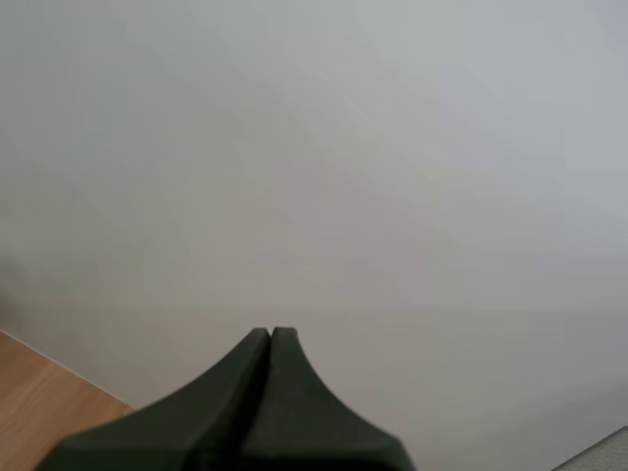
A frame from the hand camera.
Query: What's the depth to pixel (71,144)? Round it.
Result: 0.42 metres
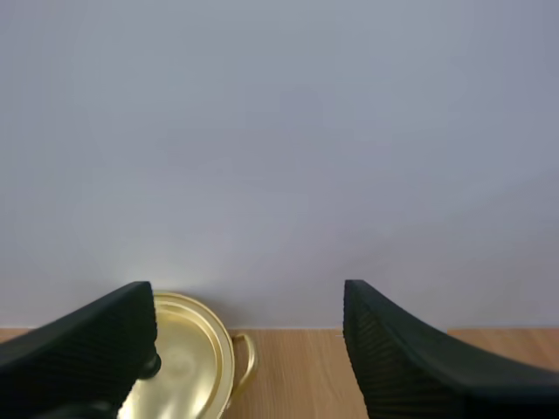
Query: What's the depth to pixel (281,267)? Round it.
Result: 0.36 metres
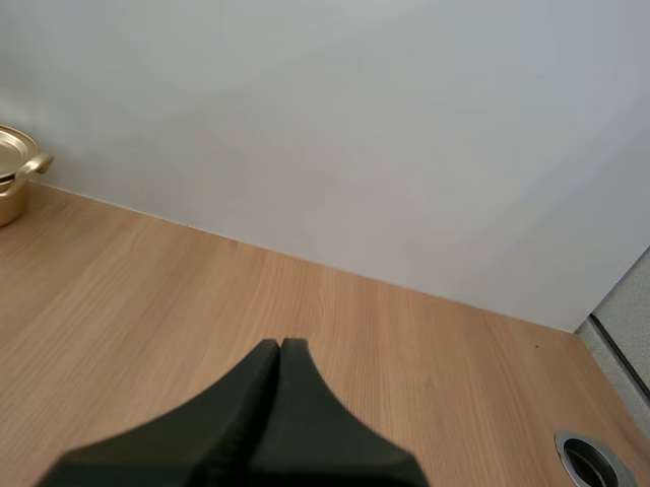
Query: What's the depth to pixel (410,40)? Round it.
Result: 0.41 metres
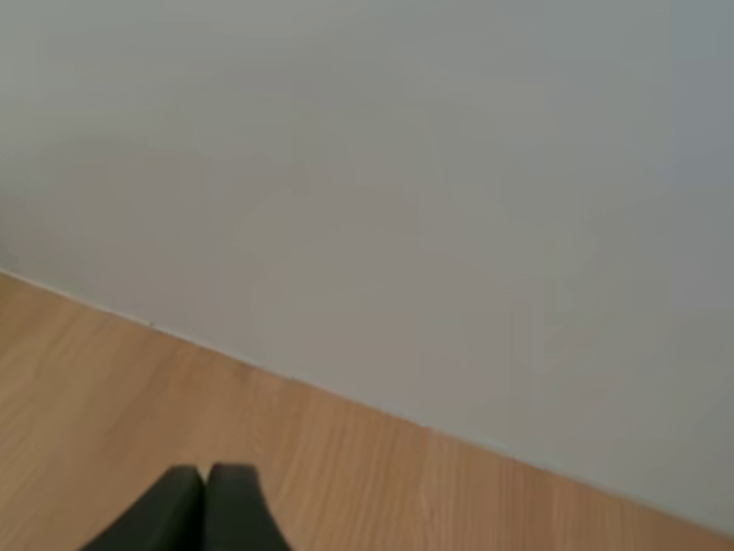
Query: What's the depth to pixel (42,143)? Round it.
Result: 0.47 metres
